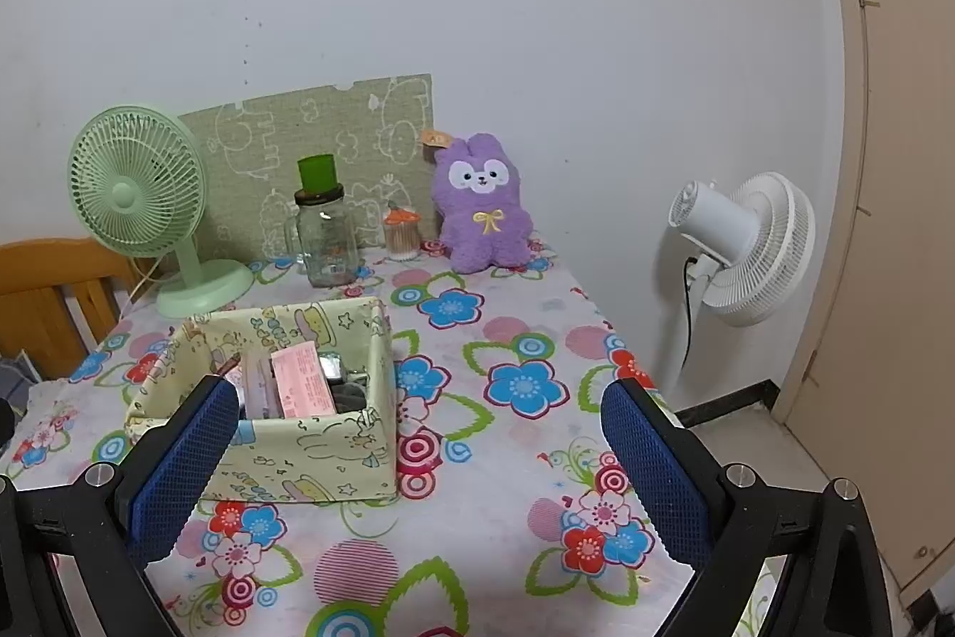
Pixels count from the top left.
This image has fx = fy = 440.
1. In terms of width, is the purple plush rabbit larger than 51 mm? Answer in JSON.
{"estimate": true}
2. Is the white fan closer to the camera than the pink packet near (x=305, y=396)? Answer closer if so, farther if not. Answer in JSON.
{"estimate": "farther"}
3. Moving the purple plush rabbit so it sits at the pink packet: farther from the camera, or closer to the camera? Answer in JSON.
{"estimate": "closer"}
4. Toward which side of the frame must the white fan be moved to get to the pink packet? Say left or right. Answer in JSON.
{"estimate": "left"}
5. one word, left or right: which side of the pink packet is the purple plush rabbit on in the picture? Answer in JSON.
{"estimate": "right"}
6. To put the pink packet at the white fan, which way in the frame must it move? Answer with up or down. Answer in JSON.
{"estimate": "up"}
